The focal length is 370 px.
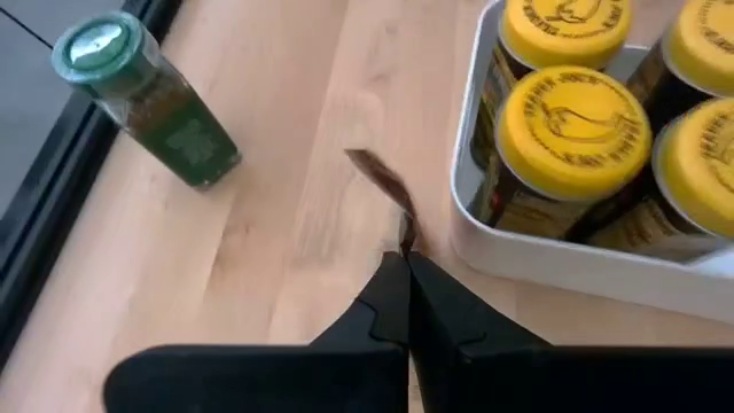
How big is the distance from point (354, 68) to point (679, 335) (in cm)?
27.0

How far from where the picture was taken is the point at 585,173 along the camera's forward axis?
11.8cm

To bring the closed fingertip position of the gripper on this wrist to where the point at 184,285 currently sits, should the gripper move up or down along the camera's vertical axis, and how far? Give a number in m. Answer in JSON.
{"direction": "down", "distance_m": 0.028}

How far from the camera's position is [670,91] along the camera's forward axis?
14.6 cm

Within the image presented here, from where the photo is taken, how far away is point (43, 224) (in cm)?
24.1

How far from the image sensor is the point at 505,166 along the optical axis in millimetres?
133

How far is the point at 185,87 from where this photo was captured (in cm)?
20.0

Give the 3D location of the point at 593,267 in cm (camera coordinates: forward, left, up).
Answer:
(15.8, -9.6, -2.5)

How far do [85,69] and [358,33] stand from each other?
0.202 meters

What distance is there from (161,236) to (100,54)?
0.392ft

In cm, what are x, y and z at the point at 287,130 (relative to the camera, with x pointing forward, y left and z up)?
(27.5, 6.1, 5.9)

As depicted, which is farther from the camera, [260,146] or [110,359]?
[260,146]

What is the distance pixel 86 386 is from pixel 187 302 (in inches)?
2.77

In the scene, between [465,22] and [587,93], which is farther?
[465,22]

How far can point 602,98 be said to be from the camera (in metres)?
0.128

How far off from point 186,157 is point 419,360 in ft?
0.649

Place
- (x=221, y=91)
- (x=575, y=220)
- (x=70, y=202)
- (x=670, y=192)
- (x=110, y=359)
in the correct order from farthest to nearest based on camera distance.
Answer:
(x=221, y=91), (x=70, y=202), (x=110, y=359), (x=575, y=220), (x=670, y=192)

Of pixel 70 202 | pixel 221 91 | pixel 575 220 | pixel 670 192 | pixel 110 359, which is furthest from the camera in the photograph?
pixel 221 91

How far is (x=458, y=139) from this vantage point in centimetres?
16.0

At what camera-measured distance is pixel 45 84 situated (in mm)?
1492

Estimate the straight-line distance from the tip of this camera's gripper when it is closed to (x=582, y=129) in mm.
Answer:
77

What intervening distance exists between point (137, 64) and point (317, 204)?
0.124m

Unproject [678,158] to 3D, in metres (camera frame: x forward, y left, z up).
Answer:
(0.120, -0.100, 0.017)

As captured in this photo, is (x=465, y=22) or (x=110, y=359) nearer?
(x=110, y=359)

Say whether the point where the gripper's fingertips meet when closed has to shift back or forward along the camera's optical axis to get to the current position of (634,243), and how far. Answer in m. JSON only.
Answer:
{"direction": "forward", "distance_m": 0.038}

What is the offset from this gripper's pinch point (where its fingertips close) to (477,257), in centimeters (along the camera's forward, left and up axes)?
(8.4, -4.6, -0.6)

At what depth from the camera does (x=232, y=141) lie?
0.255 metres
